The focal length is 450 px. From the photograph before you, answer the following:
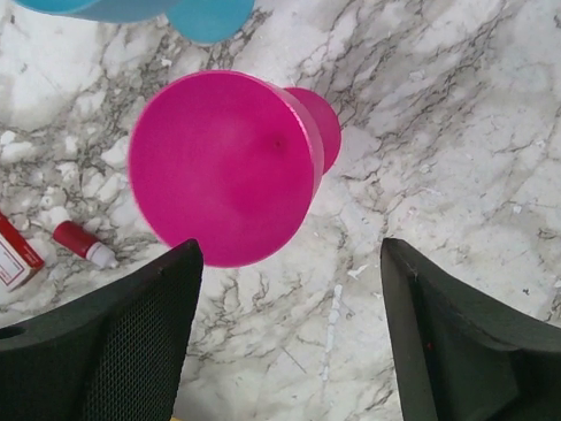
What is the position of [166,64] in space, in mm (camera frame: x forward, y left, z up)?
(354, 89, 114)

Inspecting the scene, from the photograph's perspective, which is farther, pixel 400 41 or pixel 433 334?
pixel 400 41

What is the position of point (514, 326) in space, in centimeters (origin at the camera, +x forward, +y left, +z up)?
(7.4, -4.0, -2.0)

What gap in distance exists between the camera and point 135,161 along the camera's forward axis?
0.200 meters

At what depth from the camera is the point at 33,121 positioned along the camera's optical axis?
39.3 cm

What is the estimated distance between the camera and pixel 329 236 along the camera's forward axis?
14.10 inches

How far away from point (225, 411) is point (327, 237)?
0.194m

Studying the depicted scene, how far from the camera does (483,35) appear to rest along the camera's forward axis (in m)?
0.296

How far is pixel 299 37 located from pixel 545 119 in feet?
0.608

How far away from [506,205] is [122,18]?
27.9 cm

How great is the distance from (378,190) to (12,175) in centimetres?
31.9

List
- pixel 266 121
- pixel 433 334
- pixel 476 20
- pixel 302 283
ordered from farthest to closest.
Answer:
pixel 302 283, pixel 476 20, pixel 266 121, pixel 433 334

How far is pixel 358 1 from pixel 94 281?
324mm

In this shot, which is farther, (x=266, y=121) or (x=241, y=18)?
(x=241, y=18)

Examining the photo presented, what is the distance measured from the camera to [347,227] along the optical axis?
353 mm

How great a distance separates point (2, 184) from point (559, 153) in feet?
1.504

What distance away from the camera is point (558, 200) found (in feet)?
1.023

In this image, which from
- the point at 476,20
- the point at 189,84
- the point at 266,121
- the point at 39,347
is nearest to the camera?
the point at 39,347

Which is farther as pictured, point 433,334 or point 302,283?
point 302,283

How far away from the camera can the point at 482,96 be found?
306 mm

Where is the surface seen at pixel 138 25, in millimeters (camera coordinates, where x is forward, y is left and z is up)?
(351, 110, 143)

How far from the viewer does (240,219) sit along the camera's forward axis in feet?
0.756

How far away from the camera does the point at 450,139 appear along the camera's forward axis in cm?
31.9
